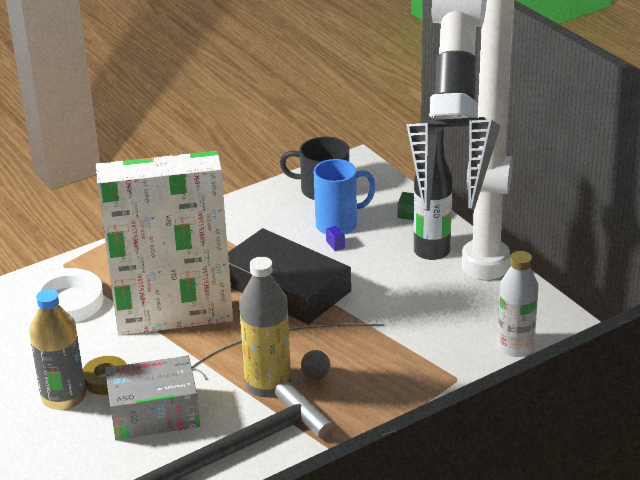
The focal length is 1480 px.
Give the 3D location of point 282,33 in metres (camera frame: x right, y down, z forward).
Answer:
(-0.120, -0.660, 4.742)

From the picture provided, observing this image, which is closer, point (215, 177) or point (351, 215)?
point (215, 177)

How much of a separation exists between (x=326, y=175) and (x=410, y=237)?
6.82 inches

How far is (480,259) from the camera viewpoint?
2.33 metres

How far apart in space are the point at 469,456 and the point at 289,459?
0.29 m

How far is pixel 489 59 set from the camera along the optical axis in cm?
214.6

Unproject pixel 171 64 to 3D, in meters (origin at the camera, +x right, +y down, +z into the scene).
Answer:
(-0.459, -0.543, 4.589)

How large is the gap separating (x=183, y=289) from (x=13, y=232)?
5.694ft

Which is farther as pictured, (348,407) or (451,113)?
(348,407)

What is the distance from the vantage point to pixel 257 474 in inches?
78.58

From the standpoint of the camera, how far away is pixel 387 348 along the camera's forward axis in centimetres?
220.8

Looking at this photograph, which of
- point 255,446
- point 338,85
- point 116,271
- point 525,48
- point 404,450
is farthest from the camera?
point 338,85

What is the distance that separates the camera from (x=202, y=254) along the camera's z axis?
7.194ft

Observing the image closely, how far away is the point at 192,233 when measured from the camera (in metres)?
2.17

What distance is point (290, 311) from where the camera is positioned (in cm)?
227.2

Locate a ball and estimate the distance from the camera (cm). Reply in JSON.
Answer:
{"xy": [315, 364], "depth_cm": 212.7}

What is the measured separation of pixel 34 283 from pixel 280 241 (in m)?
0.39

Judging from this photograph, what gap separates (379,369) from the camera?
2.17 meters
